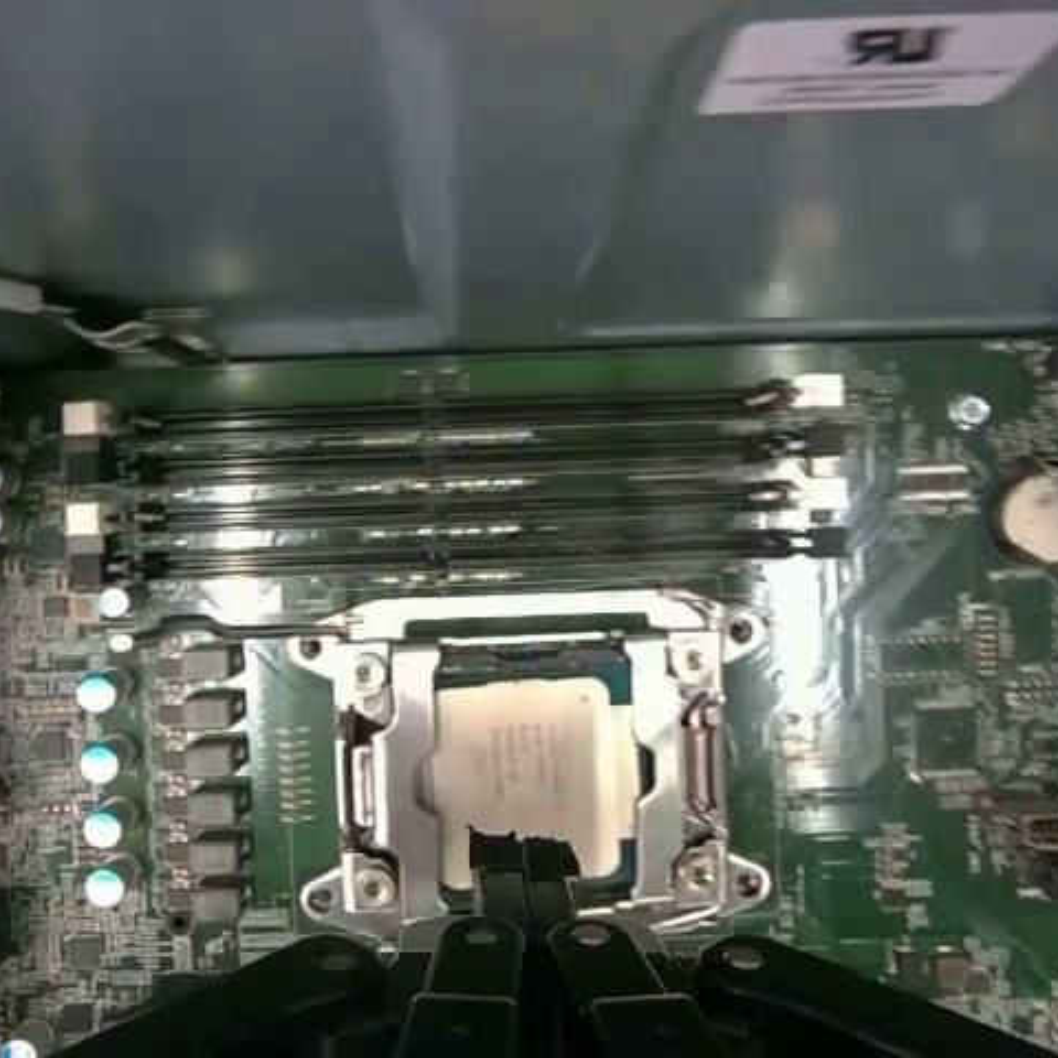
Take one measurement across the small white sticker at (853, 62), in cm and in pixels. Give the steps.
True span ≈ 3.1 cm
Edge pixels: (720, 67), (1044, 57)
Span in pixels = √((1044 − 720)² + (67 − 57)²) = 324 px
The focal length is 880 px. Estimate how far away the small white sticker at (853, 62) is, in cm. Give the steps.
Depth = focal length × true span ÷ span in pixels = 880 × 3.1 ÷ 324 = 8.4 cm
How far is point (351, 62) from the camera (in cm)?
8.4
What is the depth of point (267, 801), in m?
0.194
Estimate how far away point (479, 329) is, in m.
0.181
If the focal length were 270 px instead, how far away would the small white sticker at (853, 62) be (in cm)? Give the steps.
Depth = focal length × true span ÷ span in pixels = 270 × 3.1 ÷ 324 = 2.6 cm
